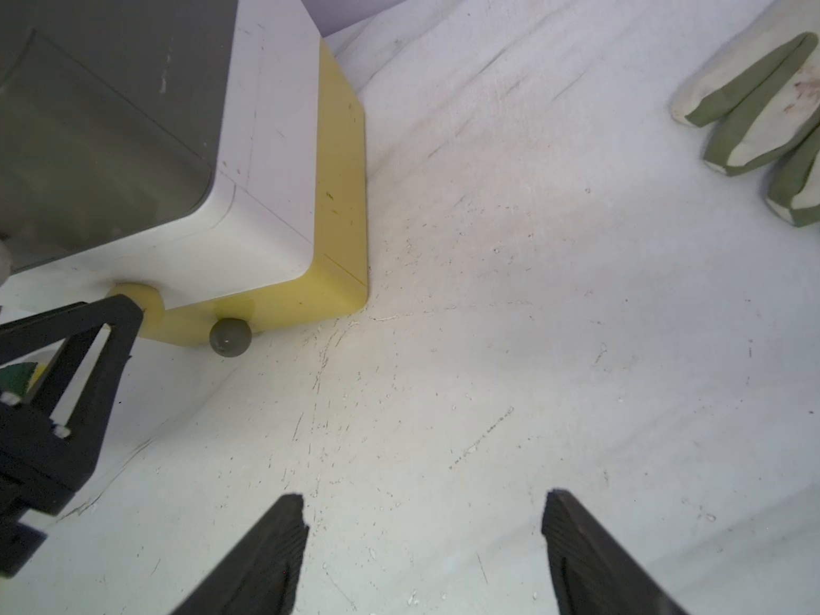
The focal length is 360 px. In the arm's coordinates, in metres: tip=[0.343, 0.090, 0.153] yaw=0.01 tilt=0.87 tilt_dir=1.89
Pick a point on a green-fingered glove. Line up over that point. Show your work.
Green-fingered glove: at (818, 88)
Spot straight below the gripper: (498, 476)
Error right in the image ≈ 0.202 m
Error up in the image ≈ 0.202 m
Image right, in the arm's axes = (cos(yaw), sin(yaw)) = (cos(0.01), sin(0.01)) = (1.000, 0.010)
Image up, in the arm's axes = (-sin(yaw), cos(yaw)) = (-0.010, 1.000)
Move = error right × image right + error up × image up = 0.202 × (1.000, 0.010) + 0.202 × (-0.010, 1.000) = (0.200, 0.204) m
New position = tip + move = (0.343, 0.090) + (0.200, 0.204) = (0.543, 0.294) m
Length of the move = √(0.200² + 0.204²) = 0.286 m
Lined up already (within 0.02 m)? 0.286 ≥ 0.02, so no
